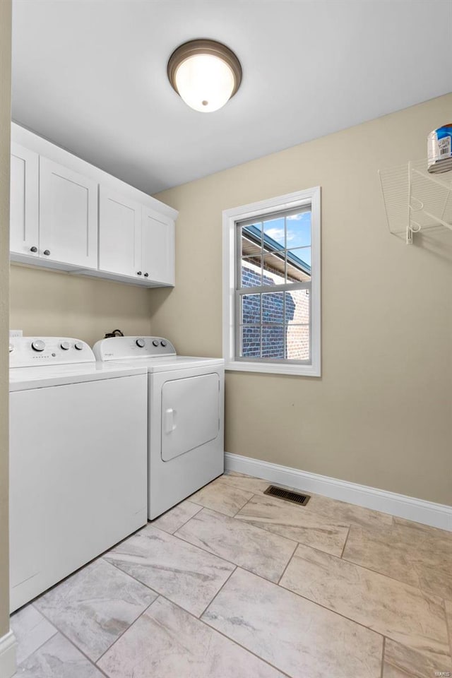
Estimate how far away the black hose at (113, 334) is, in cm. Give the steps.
Endpoints: (103, 336), (124, 335)
Real size ≈ 17.5 cm
Size in pixels = √((124 − 103)² + (336 − 335)²) = 21 px
Focal length ≈ 310 px
Distance = focal length × real size ÷ size in pixels = 310 × 17.5 ÷ 21 = 258.3 cm
